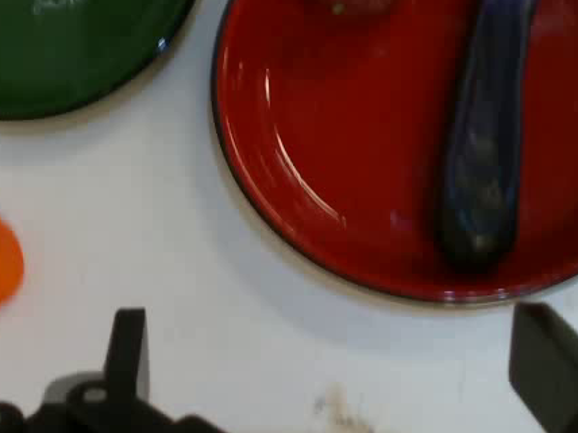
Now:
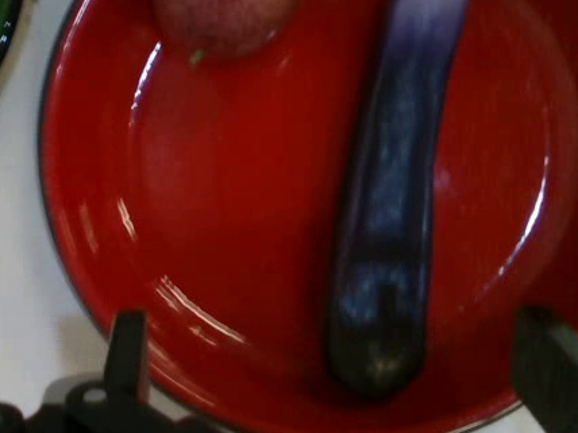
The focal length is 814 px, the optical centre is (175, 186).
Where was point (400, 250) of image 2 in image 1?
[496, 148]
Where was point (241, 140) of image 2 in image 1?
[365, 83]
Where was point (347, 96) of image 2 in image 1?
[450, 50]
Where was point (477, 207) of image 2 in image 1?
[555, 132]
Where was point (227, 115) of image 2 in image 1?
[354, 65]
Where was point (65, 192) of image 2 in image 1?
[231, 108]
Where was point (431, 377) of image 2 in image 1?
[521, 254]
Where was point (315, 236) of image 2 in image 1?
[424, 155]
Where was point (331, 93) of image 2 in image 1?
[437, 48]
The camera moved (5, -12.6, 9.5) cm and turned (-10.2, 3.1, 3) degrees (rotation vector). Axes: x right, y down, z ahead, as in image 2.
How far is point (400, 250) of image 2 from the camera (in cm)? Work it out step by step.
In image 1: (496, 148)
Lens distortion: small
Corrected for the turn = (496, 148) rotated by (10.2, -3.1, -3) degrees = (447, -14)
Parallax in y = -14 - 250 = -264 px
Pixels from centre = -14 - 186 = -200 px
Depth = (focal length * move down - pixels from centre * move ahead) / parallax = (814 * (-12.6) - (-200) * 9.5) / (-264) = (-10256.4 - (-1900)) / (-264) = -8356.4 / (-264) = 31.7 cm
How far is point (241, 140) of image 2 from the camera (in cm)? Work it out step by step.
In image 1: (365, 83)
Lens distortion: small
Corrected for the turn = (365, 83) rotated by (10.2, -3.1, -3) degrees = (316, -76)
Parallax in y = -76 - 140 = -216 px
Pixels from centre = -76 - 186 = -262 px
Depth = (focal length * move down - pixels from centre * move ahead) / parallax = (814 * (-12.6) - (-262) * 9.5) / (-216) = (-10256.4 - (-2489)) / (-216) = -7767.4 / (-216) = 36.0 cm
